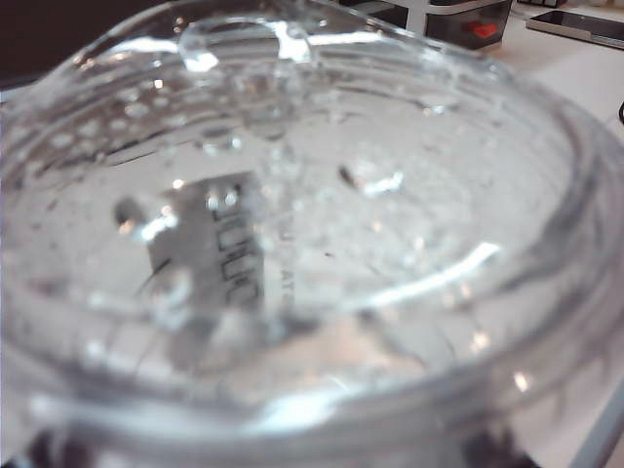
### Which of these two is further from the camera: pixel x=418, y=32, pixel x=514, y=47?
pixel x=514, y=47

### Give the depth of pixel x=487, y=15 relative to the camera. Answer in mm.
440

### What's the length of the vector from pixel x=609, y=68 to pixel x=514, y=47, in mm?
99

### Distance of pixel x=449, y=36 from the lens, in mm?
422

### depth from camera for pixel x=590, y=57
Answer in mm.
472

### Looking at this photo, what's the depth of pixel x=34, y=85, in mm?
363

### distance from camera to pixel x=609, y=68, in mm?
445

